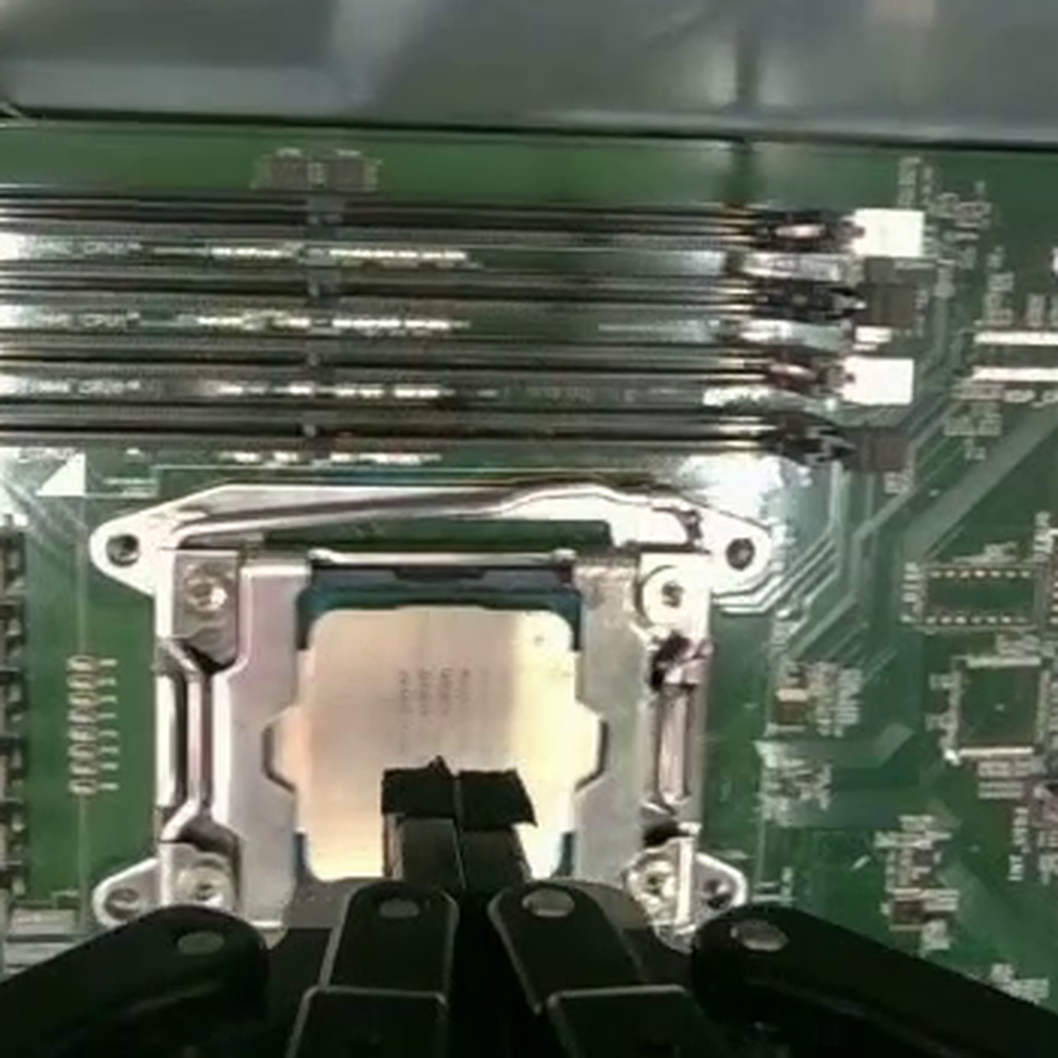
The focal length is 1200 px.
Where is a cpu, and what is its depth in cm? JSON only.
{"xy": [424, 681], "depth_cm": 17.9}
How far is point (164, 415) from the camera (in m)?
0.18
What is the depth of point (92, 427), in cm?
17.9
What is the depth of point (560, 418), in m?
0.18
